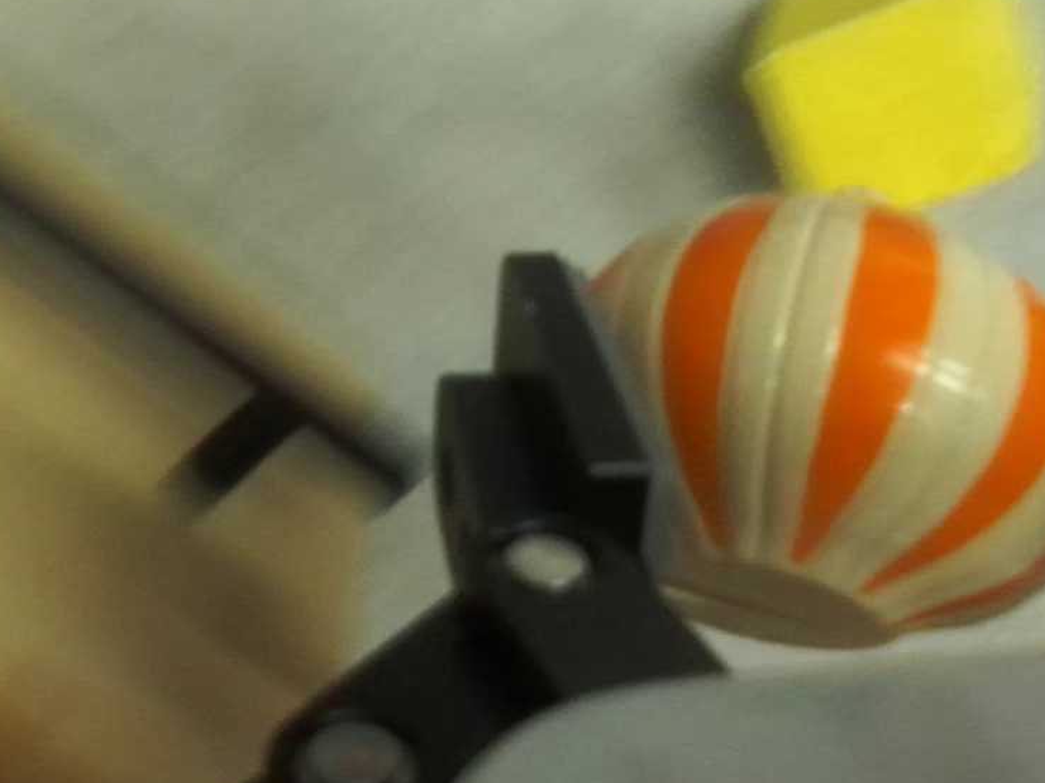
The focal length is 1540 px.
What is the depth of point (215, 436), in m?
0.261
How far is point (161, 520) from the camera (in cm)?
26.4
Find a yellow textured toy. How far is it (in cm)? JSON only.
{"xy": [890, 79], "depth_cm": 26.0}
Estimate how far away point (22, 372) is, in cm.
26.0
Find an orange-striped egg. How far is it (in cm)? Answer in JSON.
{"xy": [862, 372], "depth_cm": 13.7}
